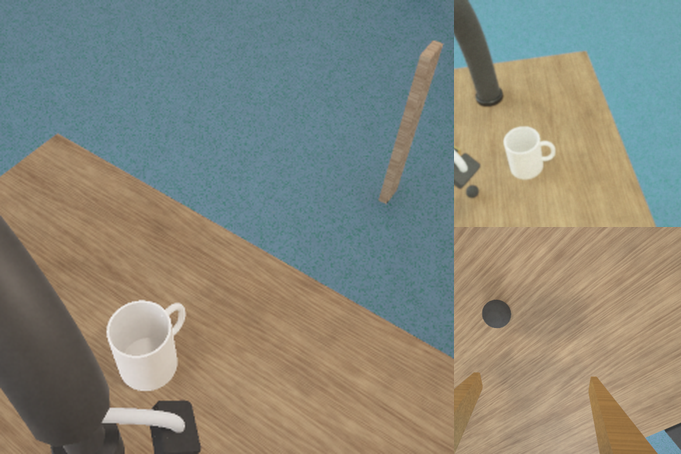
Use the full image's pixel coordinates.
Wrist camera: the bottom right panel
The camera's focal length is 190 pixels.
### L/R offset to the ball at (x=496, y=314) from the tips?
5.0 cm to the left.

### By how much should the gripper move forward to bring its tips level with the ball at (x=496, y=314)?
About 10.0 cm.

